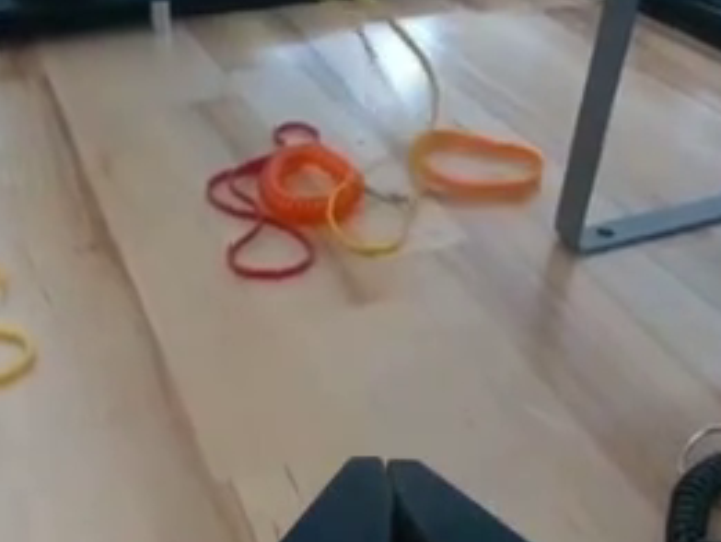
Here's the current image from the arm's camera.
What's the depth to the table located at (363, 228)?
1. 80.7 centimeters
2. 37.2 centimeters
2. 37.2 centimeters

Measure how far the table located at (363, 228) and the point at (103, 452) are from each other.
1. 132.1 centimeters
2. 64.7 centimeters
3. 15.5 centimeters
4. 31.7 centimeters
3. 15.5 centimeters

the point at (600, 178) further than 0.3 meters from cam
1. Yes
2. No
1. Yes

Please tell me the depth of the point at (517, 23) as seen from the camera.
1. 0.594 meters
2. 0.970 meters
1. 0.594 meters

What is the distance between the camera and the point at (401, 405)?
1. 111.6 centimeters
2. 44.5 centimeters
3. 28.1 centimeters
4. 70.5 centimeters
3. 28.1 centimeters

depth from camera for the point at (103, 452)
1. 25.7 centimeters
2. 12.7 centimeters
1. 25.7 centimeters

